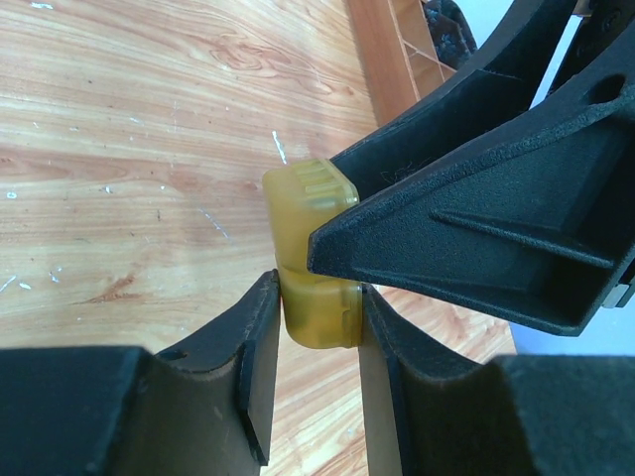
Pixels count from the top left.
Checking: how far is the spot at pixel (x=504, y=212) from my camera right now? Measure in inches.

4.1 inches

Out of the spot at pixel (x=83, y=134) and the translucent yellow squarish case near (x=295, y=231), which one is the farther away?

the spot at pixel (x=83, y=134)

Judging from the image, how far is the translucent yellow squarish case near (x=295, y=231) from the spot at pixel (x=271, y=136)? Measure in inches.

7.7 inches

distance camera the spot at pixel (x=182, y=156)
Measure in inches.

9.2 inches

